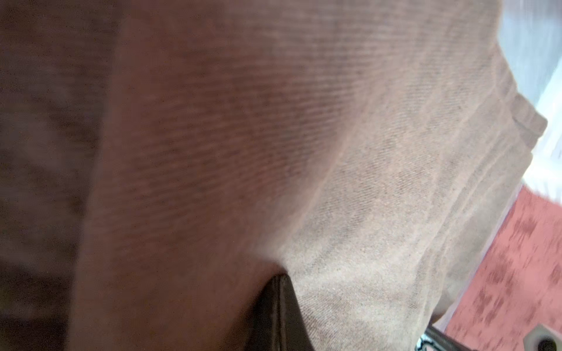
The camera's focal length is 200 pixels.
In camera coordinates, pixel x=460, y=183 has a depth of 0.152 m.
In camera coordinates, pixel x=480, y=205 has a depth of 0.190 m.
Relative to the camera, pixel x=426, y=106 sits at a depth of 0.099 m.
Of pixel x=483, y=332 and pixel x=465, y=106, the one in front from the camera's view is pixel x=465, y=106.
